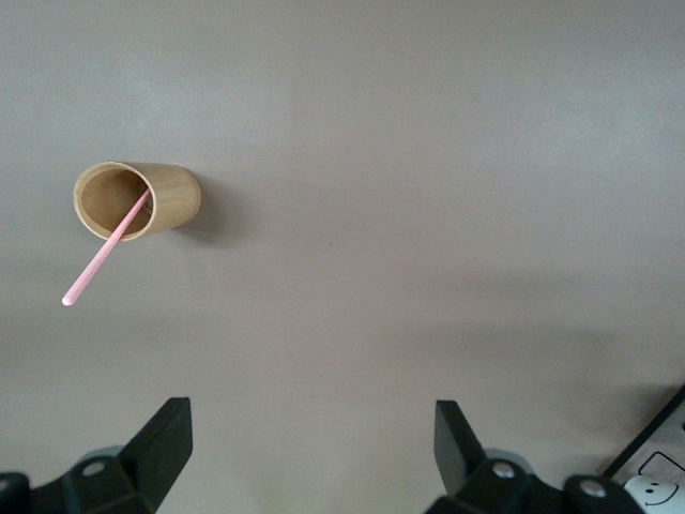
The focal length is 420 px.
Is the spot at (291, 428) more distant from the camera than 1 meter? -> no
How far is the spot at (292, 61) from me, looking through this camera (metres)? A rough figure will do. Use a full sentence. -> The camera is separated from the spot at (292, 61) by 0.49 meters.
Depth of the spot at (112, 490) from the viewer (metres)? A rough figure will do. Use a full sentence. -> The spot at (112, 490) lies at roughly 0.10 meters from the camera.
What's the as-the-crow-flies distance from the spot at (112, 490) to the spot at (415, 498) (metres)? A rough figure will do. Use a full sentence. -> In the real scene, the spot at (112, 490) and the spot at (415, 498) are separated by 0.62 meters, point to point.
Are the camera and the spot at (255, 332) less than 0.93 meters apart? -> yes
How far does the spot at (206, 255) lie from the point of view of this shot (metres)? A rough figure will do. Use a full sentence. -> The range from the camera to the spot at (206, 255) is 0.54 meters.
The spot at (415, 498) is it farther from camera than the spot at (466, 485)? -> yes
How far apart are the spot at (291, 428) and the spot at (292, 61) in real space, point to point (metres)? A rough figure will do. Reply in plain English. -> Straight-line distance, the spot at (291, 428) to the spot at (292, 61): 0.49 meters.
